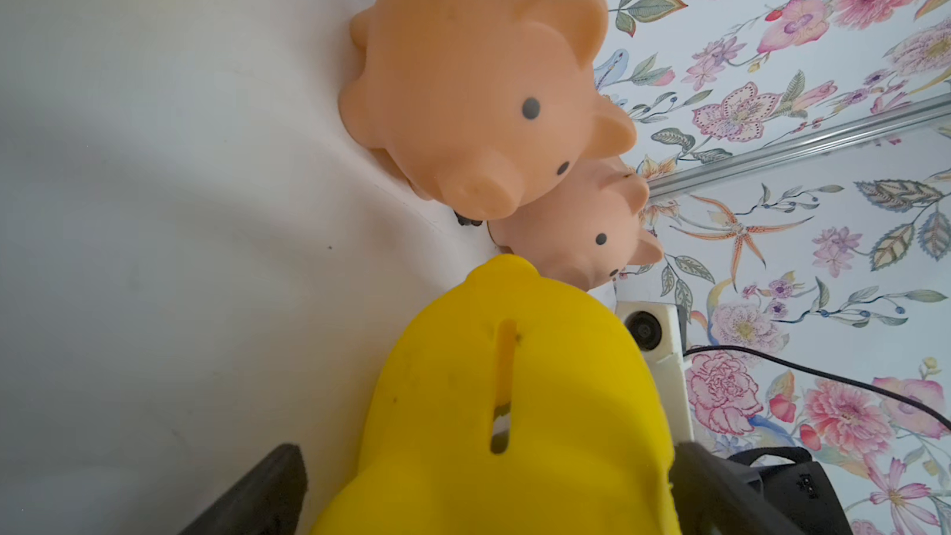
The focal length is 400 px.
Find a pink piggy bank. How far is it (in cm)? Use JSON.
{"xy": [474, 97], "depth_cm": 13.5}
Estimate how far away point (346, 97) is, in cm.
16.5
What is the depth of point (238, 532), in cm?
7.0
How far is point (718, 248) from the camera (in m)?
0.843
